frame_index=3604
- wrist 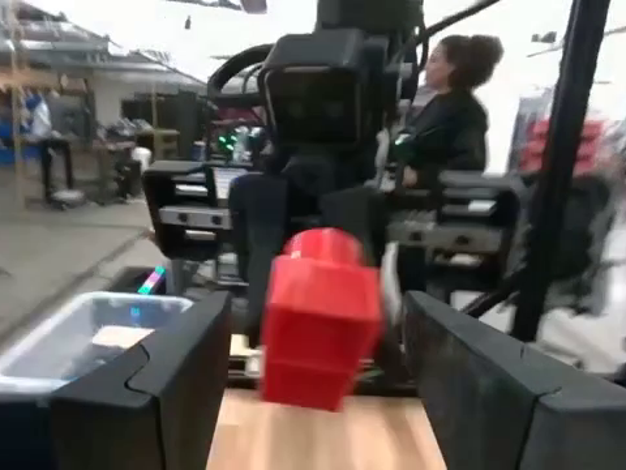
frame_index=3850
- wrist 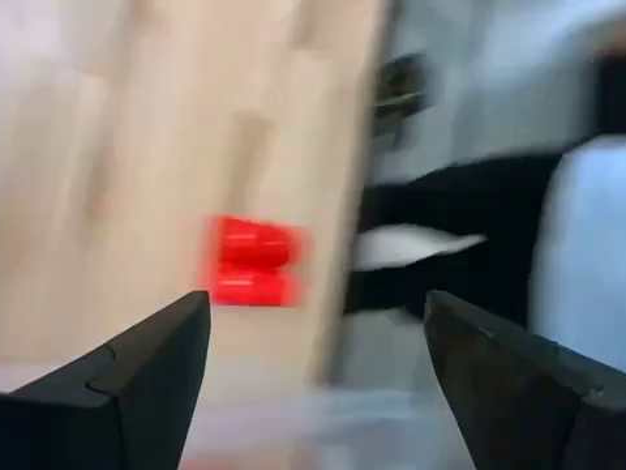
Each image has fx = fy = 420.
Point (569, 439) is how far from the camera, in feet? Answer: 0.2 feet
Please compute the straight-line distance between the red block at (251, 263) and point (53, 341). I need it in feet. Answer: 0.4 feet
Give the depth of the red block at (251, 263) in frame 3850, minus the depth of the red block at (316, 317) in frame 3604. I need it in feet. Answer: 0.6 feet
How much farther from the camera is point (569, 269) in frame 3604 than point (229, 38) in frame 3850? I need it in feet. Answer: 5.7 feet
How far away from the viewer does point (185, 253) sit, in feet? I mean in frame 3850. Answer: 1.0 feet
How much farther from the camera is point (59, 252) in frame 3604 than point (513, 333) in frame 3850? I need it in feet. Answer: 12.4 feet
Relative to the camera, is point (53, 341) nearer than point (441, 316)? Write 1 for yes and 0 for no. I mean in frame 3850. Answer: 0
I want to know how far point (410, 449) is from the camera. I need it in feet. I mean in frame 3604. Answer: 2.0 feet
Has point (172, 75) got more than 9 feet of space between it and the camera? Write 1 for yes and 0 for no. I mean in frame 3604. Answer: 1
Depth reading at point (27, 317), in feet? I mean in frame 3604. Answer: 8.6 feet
